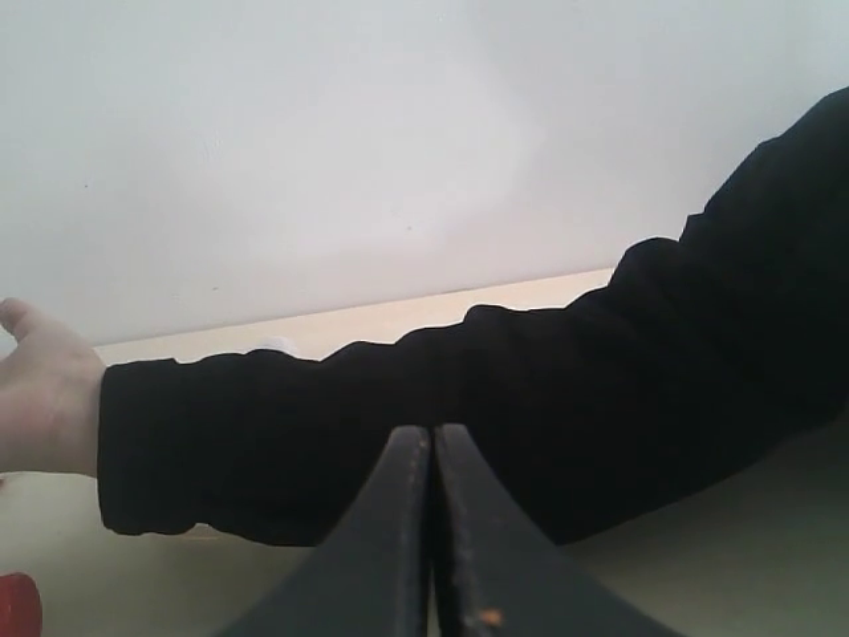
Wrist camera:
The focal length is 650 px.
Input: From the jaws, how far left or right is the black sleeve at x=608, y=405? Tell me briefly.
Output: Just about 8.4 centimeters to the right.
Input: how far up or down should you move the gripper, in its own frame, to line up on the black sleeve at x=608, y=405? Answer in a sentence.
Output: The TCP, moving up or down in the gripper's frame to center on the black sleeve at x=608, y=405, needs to go 7.8 centimeters down.
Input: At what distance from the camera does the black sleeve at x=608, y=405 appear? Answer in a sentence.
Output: The camera is 29.6 centimeters from the black sleeve at x=608, y=405.
